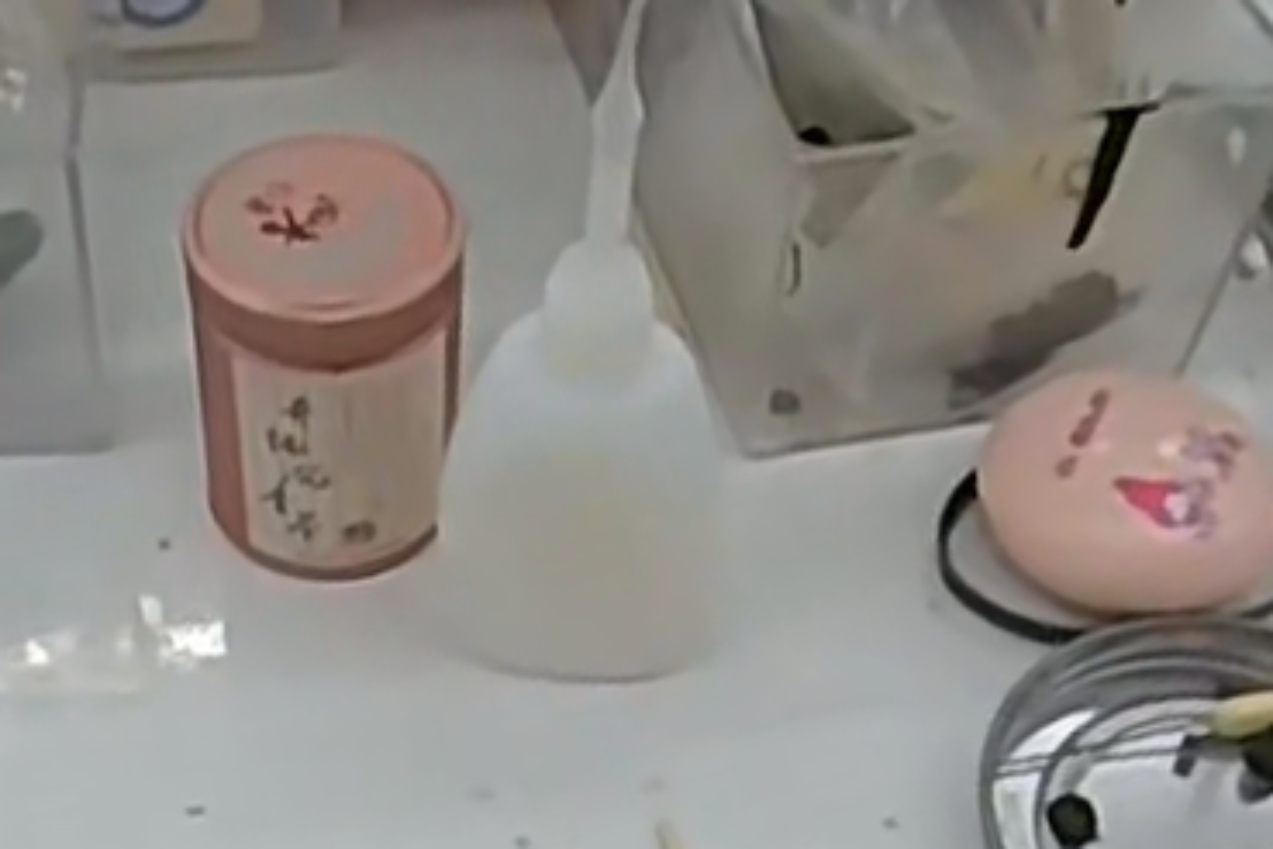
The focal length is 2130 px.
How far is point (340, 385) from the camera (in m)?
0.340
